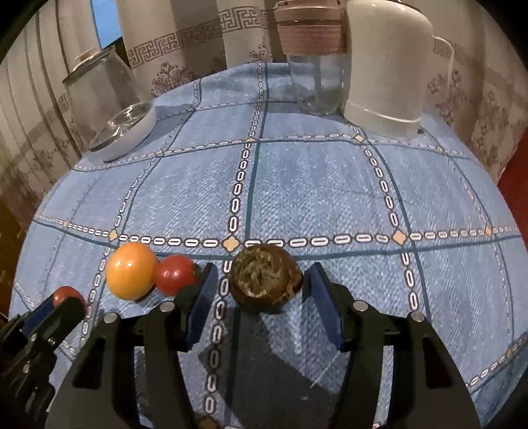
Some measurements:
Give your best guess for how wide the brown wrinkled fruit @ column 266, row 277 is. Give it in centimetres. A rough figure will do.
Somewhere near 4 cm.
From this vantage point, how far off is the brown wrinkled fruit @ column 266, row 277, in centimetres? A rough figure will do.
About 11 cm from the camera.
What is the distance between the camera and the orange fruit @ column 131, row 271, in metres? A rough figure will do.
0.11 m, roughly.
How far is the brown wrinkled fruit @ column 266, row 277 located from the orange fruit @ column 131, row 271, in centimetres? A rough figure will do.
Roughly 9 cm in a straight line.
